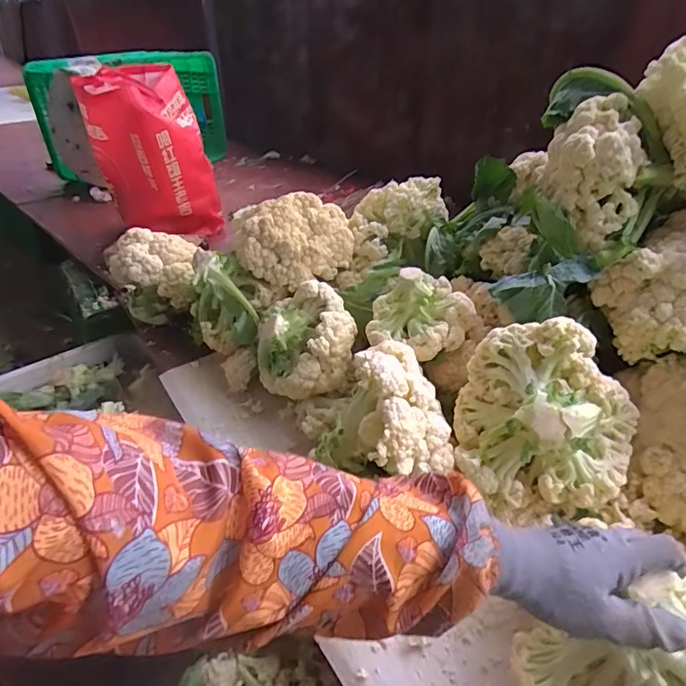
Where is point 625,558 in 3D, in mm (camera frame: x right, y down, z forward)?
(205, 156, 357)

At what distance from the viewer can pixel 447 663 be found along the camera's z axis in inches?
17.65

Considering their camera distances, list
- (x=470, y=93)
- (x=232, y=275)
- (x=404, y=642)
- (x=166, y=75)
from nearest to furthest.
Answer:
1. (x=404, y=642)
2. (x=232, y=275)
3. (x=166, y=75)
4. (x=470, y=93)

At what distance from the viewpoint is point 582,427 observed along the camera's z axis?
49.0 cm

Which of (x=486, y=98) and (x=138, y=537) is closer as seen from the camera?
(x=138, y=537)

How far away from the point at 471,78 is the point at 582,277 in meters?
1.07

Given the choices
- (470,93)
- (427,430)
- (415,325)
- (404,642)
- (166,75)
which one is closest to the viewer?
(404,642)

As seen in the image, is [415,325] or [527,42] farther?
[527,42]

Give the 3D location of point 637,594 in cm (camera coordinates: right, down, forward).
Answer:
(21.0, 17.9, 35.0)

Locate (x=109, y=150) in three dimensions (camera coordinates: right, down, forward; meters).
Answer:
(-0.535, -0.441, 1.129)

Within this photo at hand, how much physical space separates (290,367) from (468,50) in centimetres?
113.4

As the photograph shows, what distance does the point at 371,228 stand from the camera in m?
0.81

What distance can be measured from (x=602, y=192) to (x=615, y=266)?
0.10 m

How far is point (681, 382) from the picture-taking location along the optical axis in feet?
1.78

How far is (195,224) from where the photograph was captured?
1.26 metres

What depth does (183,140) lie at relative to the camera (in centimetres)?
111.4

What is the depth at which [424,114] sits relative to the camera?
152.9 centimetres

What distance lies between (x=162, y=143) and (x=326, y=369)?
70.7 cm

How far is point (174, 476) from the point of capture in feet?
0.92

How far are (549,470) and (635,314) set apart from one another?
8.18 inches

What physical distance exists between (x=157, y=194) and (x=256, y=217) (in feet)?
1.67

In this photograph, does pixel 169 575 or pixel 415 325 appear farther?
pixel 415 325

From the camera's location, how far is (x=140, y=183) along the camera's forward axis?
117.7 cm
